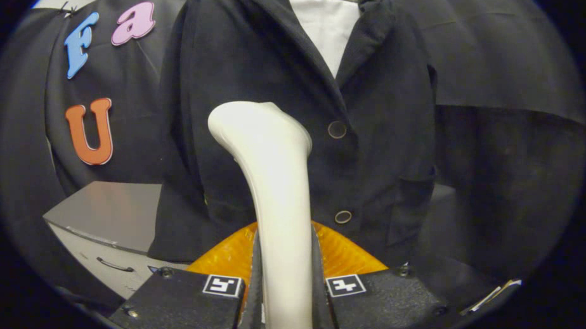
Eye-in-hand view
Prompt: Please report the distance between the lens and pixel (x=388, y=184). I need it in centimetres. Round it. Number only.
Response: 27

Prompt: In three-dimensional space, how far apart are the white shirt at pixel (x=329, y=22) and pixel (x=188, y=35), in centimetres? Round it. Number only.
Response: 19

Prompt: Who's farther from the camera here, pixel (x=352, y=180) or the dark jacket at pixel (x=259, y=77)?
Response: pixel (x=352, y=180)

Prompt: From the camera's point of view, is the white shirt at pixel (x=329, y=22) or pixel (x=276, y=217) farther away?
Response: white shirt at pixel (x=329, y=22)

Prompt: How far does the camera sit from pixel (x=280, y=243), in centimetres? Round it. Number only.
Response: 11

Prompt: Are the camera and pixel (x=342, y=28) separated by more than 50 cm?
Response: No.

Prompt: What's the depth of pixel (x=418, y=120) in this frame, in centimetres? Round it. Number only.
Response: 26

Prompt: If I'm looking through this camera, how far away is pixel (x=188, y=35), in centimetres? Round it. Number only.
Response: 19

